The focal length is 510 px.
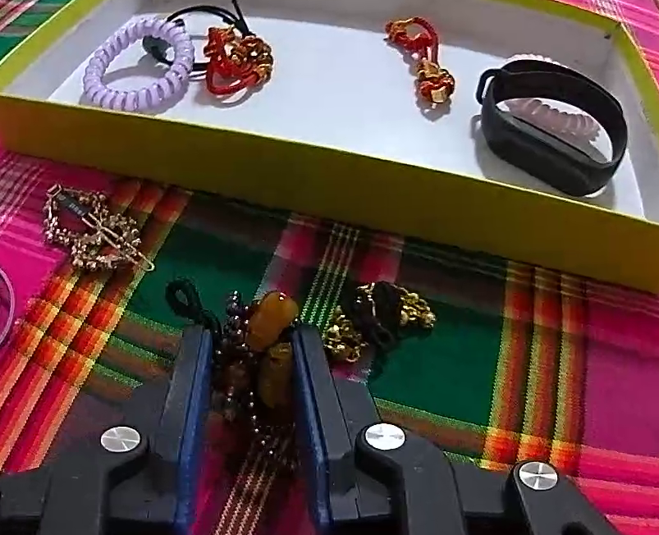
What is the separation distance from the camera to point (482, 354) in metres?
0.15

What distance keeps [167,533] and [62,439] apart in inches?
3.03

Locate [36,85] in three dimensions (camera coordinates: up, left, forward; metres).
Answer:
(0.083, 0.134, 0.194)

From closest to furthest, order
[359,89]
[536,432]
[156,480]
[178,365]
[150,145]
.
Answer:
[156,480] → [178,365] → [536,432] → [150,145] → [359,89]

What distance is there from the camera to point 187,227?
167 mm

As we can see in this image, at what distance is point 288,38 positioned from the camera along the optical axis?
23.5 cm

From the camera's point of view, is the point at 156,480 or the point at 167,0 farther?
the point at 167,0

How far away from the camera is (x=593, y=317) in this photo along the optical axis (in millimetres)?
154

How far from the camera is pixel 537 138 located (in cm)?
17.3

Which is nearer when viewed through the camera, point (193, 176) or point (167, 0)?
point (193, 176)

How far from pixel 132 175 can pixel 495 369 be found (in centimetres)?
14.2

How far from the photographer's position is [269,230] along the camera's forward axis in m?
0.17

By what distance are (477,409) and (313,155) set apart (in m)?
0.09

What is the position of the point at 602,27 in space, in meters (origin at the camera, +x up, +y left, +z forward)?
(0.121, -0.153, 0.221)

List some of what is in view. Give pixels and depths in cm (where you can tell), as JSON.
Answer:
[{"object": "black wristband", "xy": [553, 123]}, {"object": "red knot charm", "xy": [238, 61], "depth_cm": 20.8}, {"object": "lilac coil band", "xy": [135, 63]}, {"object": "red-gold charm", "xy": [423, 58], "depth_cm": 21.3}, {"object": "gold hair clip", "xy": [93, 227], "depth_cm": 16.1}, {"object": "yellow-green box", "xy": [331, 165], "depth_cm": 14.8}]

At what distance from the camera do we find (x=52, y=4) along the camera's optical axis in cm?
27.0

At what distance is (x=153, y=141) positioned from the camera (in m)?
0.16

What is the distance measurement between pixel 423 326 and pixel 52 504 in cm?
11.3
